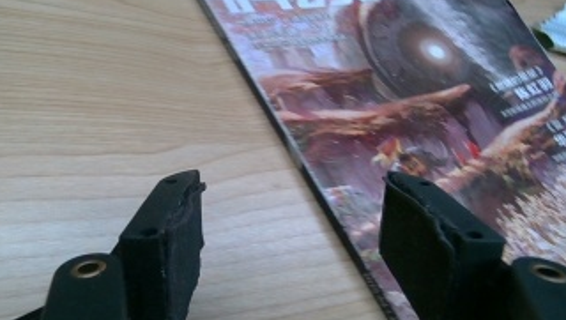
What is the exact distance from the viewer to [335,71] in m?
0.212

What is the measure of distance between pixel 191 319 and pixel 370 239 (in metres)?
0.074

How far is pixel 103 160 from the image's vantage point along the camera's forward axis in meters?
0.137

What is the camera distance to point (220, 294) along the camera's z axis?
12.2cm

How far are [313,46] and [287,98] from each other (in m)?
0.049

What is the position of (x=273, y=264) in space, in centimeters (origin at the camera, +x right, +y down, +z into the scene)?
(-0.4, 3.7, 13.4)

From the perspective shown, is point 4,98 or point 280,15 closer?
point 4,98

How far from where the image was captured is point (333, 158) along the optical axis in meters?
0.171

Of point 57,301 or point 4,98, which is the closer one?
point 57,301

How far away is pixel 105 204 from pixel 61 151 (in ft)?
0.090

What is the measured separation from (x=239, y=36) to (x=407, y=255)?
0.151 metres

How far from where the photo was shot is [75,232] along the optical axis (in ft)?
0.388

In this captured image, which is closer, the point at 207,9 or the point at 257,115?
the point at 257,115

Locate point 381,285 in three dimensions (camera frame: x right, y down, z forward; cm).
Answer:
(3.6, 4.6, 14.1)

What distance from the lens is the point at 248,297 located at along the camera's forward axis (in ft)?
0.408

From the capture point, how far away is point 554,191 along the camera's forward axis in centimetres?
21.0

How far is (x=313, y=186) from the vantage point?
160 millimetres

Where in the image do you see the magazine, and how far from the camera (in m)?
[446,117], 0.219 m
